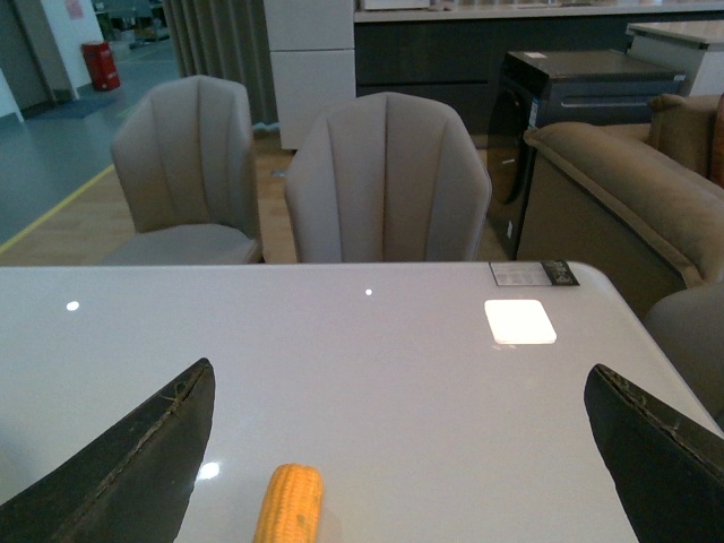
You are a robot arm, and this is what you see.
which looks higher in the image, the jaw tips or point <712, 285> Point <712, 285> is higher in the image.
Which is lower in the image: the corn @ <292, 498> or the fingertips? The corn @ <292, 498> is lower in the image.
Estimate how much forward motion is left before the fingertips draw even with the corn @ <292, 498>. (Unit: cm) Close to 15.4 centimeters.
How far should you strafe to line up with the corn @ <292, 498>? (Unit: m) 0.067 meters to the left, roughly.
